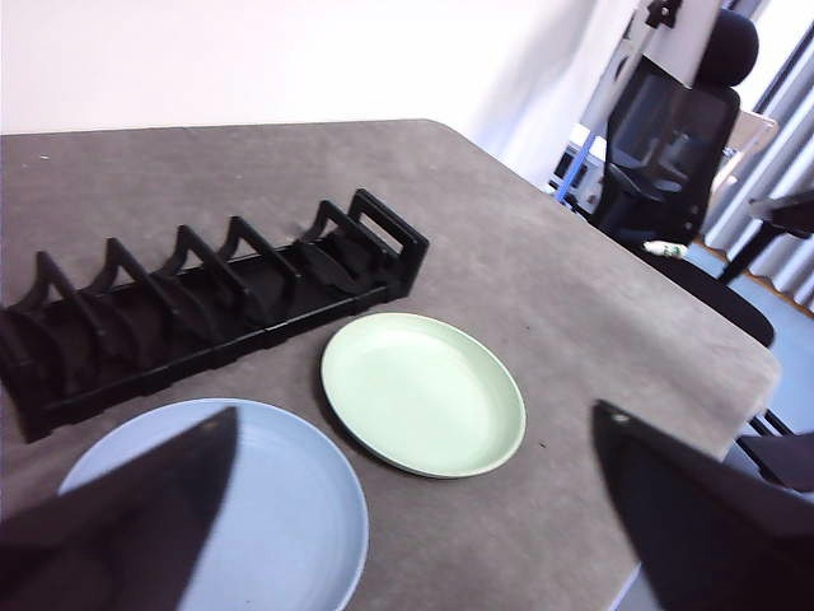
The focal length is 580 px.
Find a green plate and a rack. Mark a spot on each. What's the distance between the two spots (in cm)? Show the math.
Green plate: pixel (420, 391), depth ≈ 56.8 cm
Rack: pixel (99, 346), depth ≈ 41.1 cm
Offset in the image plane ≈ 23.4 cm
Depth offset = 56.8 − 41.1 = 15.7 cm
Straight-line distance = √(offset in the image plane² + depth offset²) = √(23.4² + 15.7²) = 28.2 cm
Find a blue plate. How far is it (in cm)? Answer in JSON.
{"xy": [286, 546], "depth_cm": 40.5}
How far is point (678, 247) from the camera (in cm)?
194.7
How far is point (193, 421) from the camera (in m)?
0.442
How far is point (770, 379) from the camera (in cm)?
81.3
